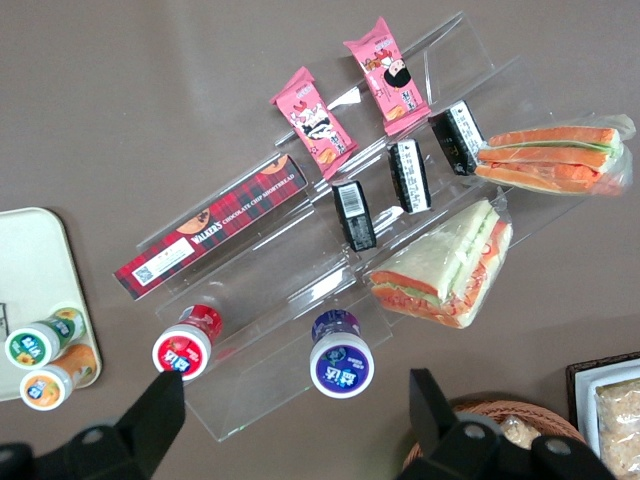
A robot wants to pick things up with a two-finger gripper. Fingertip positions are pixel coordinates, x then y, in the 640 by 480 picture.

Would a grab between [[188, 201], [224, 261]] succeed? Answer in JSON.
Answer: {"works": true}

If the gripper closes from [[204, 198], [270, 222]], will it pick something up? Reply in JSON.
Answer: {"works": true}

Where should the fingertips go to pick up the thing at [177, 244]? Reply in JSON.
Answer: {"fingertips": [[198, 203], [230, 247]]}

